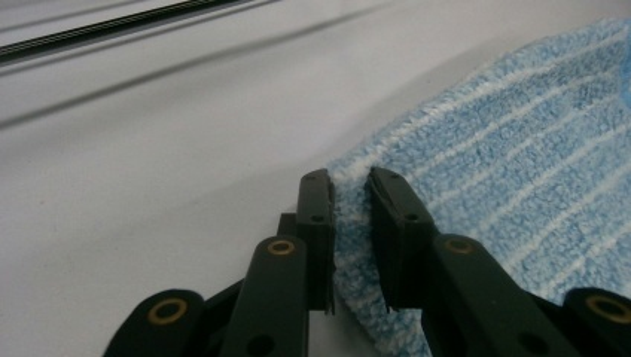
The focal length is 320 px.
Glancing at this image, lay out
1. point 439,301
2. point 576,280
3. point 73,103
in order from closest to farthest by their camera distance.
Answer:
point 439,301
point 576,280
point 73,103

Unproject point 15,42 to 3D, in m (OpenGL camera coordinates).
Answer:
(-0.109, 0.050, -0.117)

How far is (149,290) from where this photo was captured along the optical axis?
0.097 m

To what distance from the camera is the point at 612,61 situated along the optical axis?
11.4cm

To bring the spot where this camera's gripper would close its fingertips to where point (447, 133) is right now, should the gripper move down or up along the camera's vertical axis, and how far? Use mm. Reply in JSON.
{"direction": "up", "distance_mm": 22}

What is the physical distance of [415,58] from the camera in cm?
15.3

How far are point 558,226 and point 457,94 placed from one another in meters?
0.051

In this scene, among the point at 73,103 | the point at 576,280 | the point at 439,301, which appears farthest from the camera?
the point at 73,103

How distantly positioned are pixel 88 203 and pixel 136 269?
2.7 cm

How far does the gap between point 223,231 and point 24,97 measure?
0.083 metres

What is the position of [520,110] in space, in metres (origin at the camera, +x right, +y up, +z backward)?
(0.068, 0.023, -0.107)

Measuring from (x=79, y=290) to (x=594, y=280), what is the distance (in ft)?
0.494

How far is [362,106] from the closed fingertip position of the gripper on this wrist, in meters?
0.046

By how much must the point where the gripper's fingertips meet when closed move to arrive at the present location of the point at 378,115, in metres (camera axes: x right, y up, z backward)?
(0.017, 0.034, -0.023)

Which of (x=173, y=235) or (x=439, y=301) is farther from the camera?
(x=173, y=235)

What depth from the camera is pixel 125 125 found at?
114 millimetres

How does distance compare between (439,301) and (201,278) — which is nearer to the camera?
(439,301)

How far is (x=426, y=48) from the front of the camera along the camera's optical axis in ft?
0.516

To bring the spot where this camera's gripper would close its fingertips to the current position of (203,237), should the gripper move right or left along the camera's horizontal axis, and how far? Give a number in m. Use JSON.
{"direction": "left", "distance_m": 0.046}

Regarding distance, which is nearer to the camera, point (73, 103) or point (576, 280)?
point (576, 280)

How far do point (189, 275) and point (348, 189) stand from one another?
56 mm

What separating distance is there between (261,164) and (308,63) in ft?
0.172

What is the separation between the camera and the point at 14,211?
0.097 metres

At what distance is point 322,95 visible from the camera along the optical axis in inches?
5.31

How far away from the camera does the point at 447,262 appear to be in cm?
6.0

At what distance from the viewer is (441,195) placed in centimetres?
9.6

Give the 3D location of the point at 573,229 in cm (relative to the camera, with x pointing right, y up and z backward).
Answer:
(7.9, -1.6, -9.8)
